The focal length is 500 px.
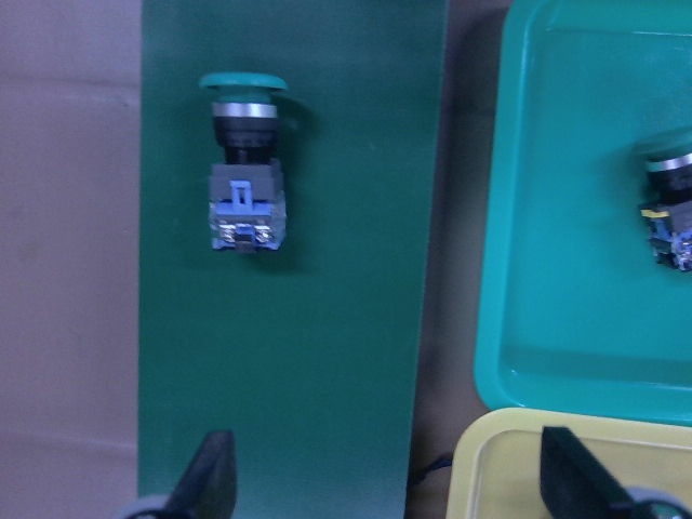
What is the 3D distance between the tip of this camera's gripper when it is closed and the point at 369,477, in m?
0.124

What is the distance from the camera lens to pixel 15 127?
32.9 centimetres

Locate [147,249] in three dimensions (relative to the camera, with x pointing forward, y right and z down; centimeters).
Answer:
(25.8, -10.6, -0.4)

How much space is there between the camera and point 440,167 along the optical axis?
0.314 m

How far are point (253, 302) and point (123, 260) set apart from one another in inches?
5.15

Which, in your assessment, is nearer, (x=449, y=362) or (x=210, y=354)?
(x=210, y=354)

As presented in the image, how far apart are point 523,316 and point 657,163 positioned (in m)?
0.118

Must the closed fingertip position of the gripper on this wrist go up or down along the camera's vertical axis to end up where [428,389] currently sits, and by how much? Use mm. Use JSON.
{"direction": "down", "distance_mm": 30}

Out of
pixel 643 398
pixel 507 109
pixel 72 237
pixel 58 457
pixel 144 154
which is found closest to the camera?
pixel 144 154

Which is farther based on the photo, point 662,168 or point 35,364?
point 35,364

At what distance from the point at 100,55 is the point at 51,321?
18.3cm

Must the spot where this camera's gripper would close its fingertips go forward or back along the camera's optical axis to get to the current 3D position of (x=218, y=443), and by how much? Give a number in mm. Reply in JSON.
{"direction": "back", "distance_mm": 25}

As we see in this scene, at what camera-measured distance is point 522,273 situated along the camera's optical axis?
0.318 meters

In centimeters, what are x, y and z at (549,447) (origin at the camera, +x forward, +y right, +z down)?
(13.9, 5.5, 5.3)

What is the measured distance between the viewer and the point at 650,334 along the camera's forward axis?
1.040ft

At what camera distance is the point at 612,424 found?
0.297m

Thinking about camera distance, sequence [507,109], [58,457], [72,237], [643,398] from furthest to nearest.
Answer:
[58,457]
[72,237]
[643,398]
[507,109]

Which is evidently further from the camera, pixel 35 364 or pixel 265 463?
pixel 35 364

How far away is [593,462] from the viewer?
123mm

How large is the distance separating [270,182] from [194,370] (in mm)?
112

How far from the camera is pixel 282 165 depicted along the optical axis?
0.249m

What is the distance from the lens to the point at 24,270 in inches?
13.48

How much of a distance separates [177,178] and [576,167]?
0.233 m

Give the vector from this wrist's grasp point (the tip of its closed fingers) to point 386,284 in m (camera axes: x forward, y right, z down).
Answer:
(0.095, 0.007, -0.045)

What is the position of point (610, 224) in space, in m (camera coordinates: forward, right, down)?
(0.310, 0.160, -0.020)

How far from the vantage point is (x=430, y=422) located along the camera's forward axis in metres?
0.338

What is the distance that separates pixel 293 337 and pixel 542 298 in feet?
0.537
